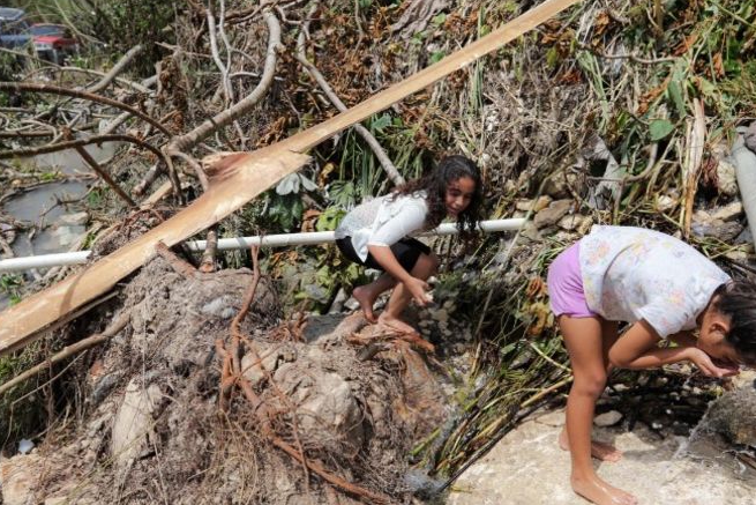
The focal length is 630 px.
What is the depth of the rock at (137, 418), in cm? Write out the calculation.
Edge pixels: (142, 382), (122, 467)
True span ≈ 34.1 cm
Span in the image = √((142 − 122)² + (467 − 382)²) = 87 px
Distance from the camera = focal length × true span ÷ span in the image = 630 × 34.1 ÷ 87 = 246.9 cm
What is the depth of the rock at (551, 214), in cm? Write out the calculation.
Edge pixels: (535, 227), (573, 200)
True span ≈ 24.1 cm
Span in the image = √((573 − 535)² + (227 − 200)²) = 47 px
Distance from the camera = focal length × true span ÷ span in the image = 630 × 24.1 ÷ 47 = 323.0 cm
